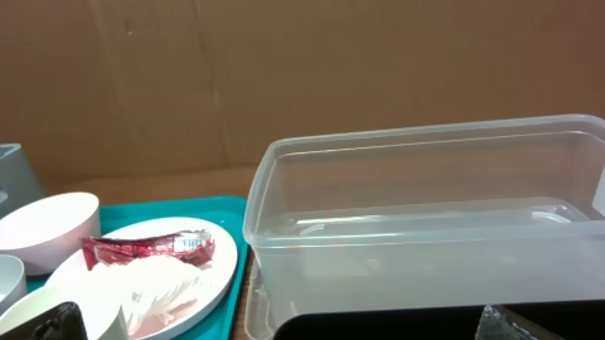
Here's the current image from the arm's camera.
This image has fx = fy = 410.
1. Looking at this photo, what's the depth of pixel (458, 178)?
around 17.3 inches
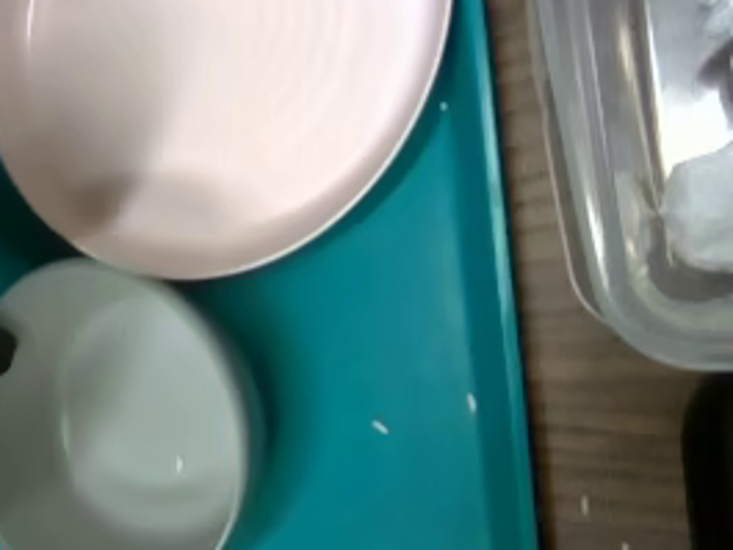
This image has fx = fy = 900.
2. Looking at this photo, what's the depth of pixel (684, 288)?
around 10.8 inches
